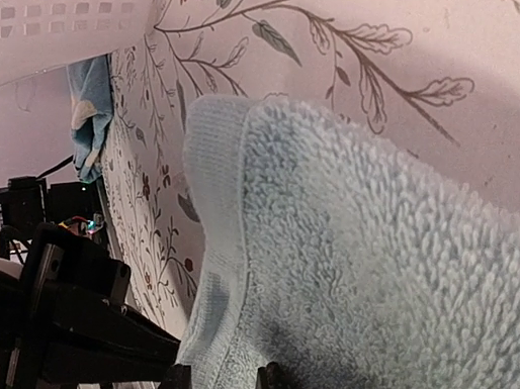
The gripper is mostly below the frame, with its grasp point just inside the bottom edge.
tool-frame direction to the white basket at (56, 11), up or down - up
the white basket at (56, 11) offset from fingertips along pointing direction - 0.117 meters
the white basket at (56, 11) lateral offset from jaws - 0.088 meters to the left
